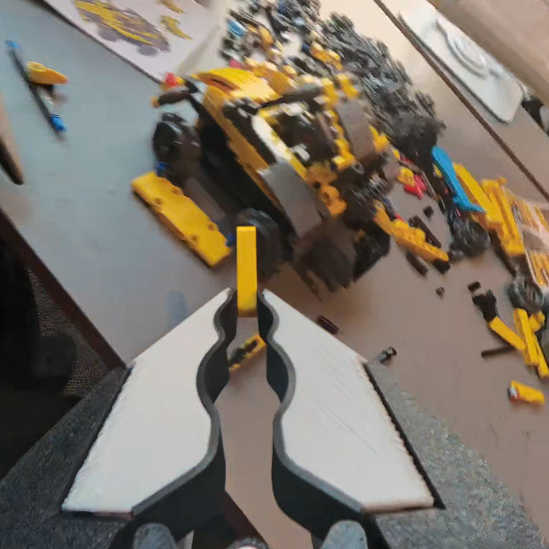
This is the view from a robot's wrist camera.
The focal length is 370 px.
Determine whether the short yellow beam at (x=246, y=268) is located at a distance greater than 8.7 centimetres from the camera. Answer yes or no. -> yes
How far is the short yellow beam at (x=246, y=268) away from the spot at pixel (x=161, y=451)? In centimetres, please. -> roughly 9 centimetres
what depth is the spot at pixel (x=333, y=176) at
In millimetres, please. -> Depth: 230 millimetres.
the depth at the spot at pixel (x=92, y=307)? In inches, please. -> Around 8 inches.
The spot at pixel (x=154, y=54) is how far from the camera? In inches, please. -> Its depth is about 12 inches.
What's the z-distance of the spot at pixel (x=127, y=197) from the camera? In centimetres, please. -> 24 centimetres, roughly.
